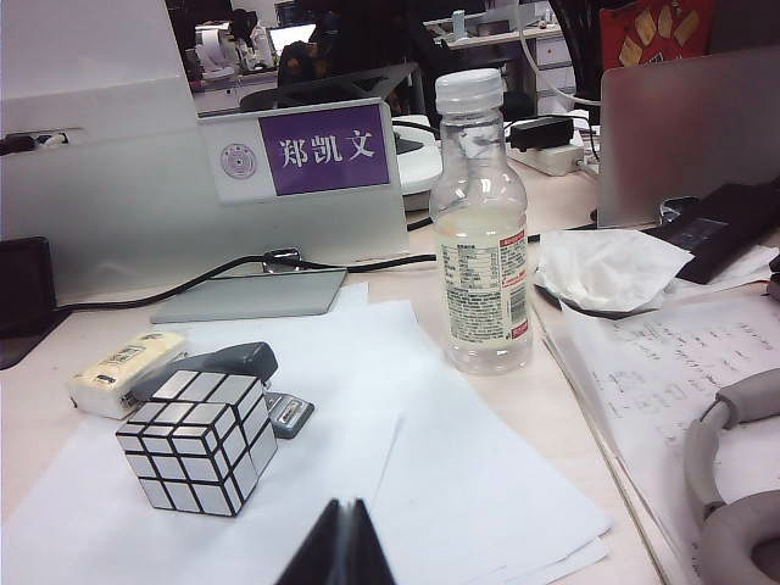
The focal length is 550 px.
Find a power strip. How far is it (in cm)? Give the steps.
Position in the image: (556, 161)
Endpoints: (524, 163), (582, 158)
Size in pixels = sqrt((582 - 524)^2 + (163 - 158)^2) = 58 px
Physical size ≈ 9.2 cm
Depth = focal length * physical size / size in pixels = 550 * 9.2 / 58 = 87.2 cm
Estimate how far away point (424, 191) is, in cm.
71.7
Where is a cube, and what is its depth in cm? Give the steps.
Position in the image: (199, 445)
Endpoints: (116, 434), (276, 449)
Size in pixels = sqrt((276 - 116)^2 + (449 - 434)^2) = 161 px
Physical size ≈ 9.3 cm
Depth = focal length * physical size / size in pixels = 550 * 9.3 / 161 = 31.8 cm
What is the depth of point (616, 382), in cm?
37.2
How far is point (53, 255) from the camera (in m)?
0.626
